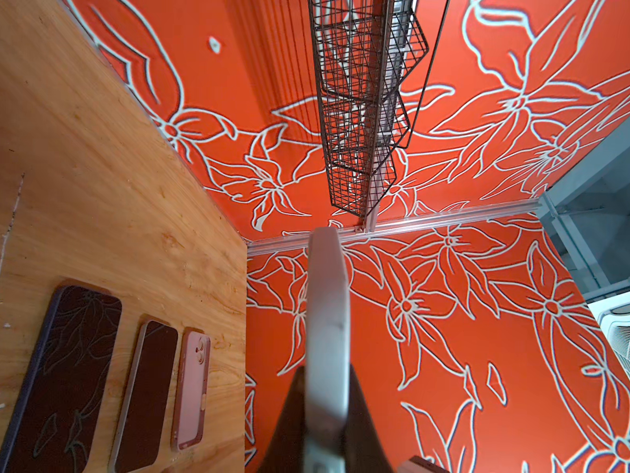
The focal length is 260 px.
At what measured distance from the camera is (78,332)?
25.5 centimetres

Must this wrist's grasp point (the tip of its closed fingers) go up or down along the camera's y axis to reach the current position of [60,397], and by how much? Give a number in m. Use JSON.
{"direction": "down", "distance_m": 0.080}

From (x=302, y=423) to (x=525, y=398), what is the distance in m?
0.843

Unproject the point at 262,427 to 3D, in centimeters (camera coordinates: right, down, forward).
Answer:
(-13.3, 45.7, 69.7)

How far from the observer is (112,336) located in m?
0.290

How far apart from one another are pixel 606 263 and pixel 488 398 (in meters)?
2.471

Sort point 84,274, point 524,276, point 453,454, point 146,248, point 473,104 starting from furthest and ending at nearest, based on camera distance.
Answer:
point 524,276 > point 453,454 > point 473,104 > point 146,248 > point 84,274

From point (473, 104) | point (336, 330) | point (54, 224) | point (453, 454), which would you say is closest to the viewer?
point (336, 330)

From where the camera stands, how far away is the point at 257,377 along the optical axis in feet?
2.444

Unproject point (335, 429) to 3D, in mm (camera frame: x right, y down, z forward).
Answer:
(5, 44, 66)

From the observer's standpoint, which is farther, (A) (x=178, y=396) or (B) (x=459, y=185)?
(B) (x=459, y=185)

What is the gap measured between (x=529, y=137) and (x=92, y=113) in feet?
2.616

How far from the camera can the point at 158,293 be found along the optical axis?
386 millimetres

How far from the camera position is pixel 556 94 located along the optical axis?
1.609ft

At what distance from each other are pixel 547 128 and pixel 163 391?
0.843 metres

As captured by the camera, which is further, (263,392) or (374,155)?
(263,392)

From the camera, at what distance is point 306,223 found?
32.21 inches

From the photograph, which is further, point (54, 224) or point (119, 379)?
point (119, 379)

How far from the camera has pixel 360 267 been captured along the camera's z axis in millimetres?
836

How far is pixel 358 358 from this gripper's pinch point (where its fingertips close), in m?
0.699

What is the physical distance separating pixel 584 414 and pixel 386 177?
0.697 meters

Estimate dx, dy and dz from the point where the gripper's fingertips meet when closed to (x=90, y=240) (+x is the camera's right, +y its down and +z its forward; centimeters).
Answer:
(-24.1, -4.4, 19.2)

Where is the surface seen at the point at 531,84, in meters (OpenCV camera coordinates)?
(0.393, -0.257, 0.465)

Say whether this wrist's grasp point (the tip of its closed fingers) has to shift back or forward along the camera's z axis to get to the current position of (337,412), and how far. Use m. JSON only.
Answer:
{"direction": "back", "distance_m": 0.030}

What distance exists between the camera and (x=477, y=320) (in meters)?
0.734

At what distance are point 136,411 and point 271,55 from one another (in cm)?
46.6

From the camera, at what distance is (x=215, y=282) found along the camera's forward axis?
57.3 centimetres
